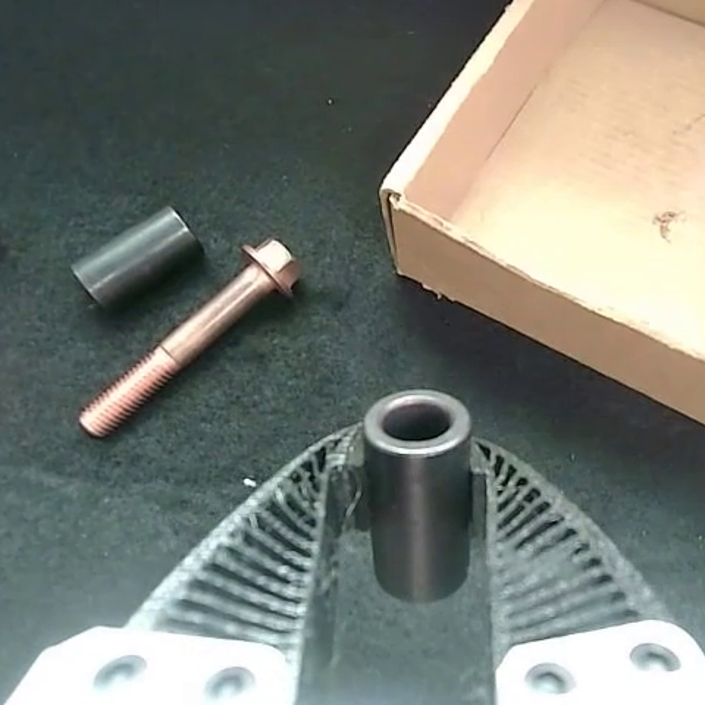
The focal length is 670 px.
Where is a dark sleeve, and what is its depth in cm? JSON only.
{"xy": [416, 492], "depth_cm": 11.3}
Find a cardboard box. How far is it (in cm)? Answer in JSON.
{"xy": [599, 331], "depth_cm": 17.1}
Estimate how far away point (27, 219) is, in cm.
22.1
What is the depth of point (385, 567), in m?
0.125
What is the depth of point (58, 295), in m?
0.208
